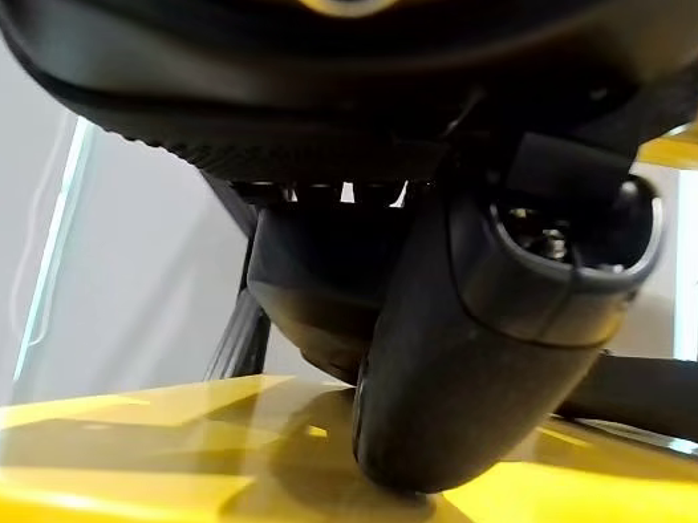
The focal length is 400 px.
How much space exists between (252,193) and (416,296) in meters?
0.058

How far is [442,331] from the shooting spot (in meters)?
0.061

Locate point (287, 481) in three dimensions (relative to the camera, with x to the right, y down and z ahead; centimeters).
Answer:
(-1.5, 5.2, 9.2)

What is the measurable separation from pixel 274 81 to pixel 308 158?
0.017m

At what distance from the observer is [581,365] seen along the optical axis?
0.197 ft

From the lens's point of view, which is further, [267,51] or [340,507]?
[340,507]

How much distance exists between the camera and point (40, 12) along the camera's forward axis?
0.148 ft

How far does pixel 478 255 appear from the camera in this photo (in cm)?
5.4

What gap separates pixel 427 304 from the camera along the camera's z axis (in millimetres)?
62

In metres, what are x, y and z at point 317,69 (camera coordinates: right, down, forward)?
(-0.004, -0.023, 0.049)

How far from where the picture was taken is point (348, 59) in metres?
0.048

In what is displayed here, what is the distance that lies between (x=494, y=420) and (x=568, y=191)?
0.127ft

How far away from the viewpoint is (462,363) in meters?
0.062

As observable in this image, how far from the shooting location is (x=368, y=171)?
2.70 inches

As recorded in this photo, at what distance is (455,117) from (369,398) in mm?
57

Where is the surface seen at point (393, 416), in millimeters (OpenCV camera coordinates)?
(8, 30, 76)

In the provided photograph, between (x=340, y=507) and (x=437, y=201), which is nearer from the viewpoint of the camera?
(x=437, y=201)

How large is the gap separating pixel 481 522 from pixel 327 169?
82mm

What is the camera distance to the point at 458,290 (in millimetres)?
57
